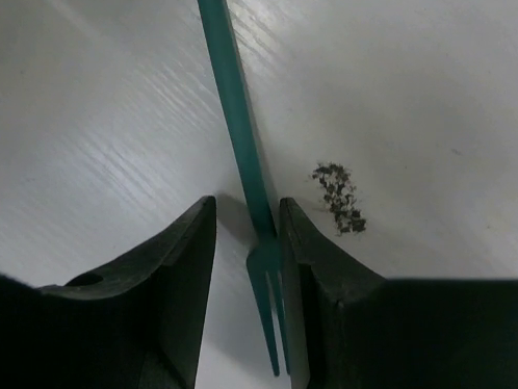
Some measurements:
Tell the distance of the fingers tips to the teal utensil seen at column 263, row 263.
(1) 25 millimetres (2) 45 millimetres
1
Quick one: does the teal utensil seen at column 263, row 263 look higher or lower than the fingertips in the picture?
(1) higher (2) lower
2
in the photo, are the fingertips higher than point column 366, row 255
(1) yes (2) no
1
